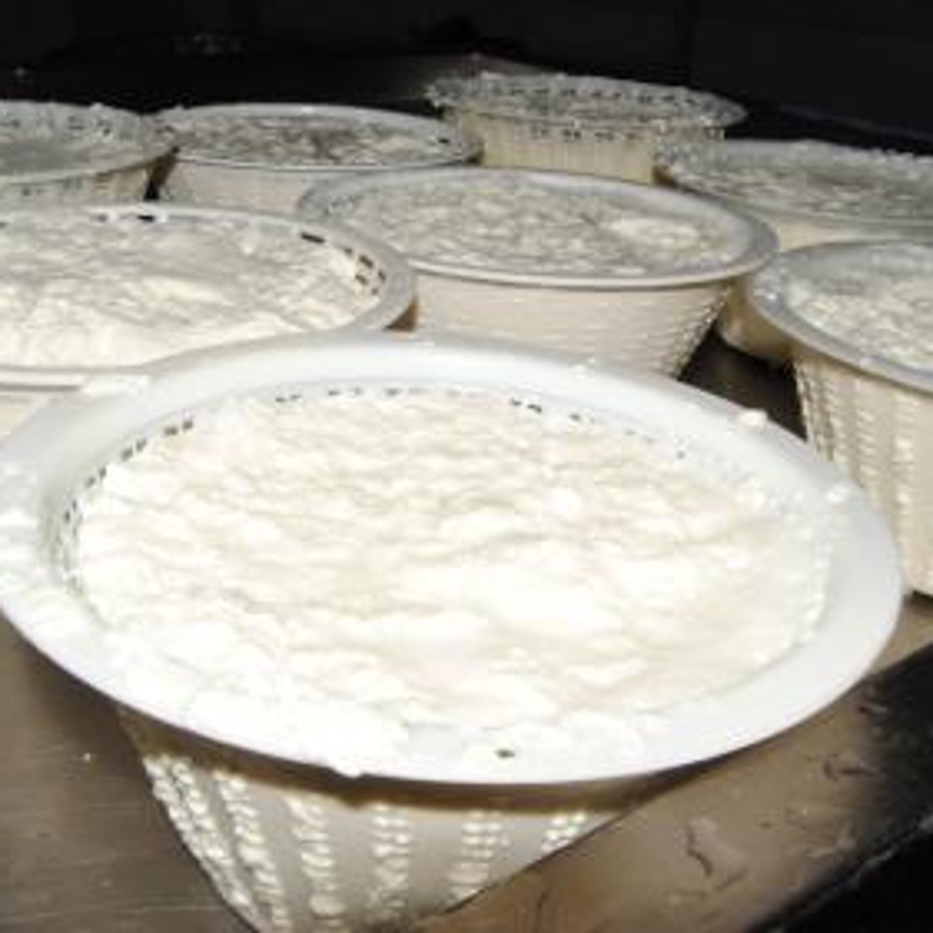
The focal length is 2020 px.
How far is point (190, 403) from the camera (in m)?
0.48
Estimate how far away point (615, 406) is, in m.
0.50
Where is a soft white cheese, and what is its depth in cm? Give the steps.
Location: (439, 576)
Edge pixels: (74, 562), (825, 582)
Size in pixels = √((825 - 74)² + (582 - 562)²) = 751 px
Physical size ≈ 16.1 cm
Distance = focal length · physical size / size in pixels = 2020 · 16.1 / 751 = 43.3 cm
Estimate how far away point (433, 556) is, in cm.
44.2
